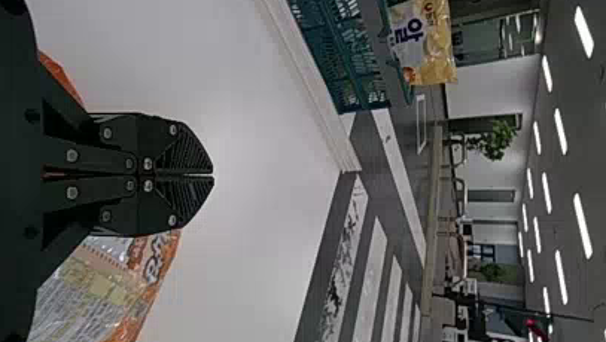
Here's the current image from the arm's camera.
### The point at (590, 124) is how far from the point at (256, 110) (m)? Roughly is fine. Number only.
6.8

### is the point at (483, 122) closer than 4 meters to the camera
(Y/N)
N

### What's the distance to the point at (390, 170) from the camera position (m)? Roughly is fine. Number only.
4.1

### depth check: the point at (256, 110) vs the point at (518, 222), which is farther
point at (518, 222)

### Measure how far the point at (535, 46) and the point at (483, 122) are from each other. Answer in m. Roughly is fine. Number only.
2.3

### Between the point at (590, 124) and the point at (535, 46), which is further from where the shot was taken?
point at (535, 46)

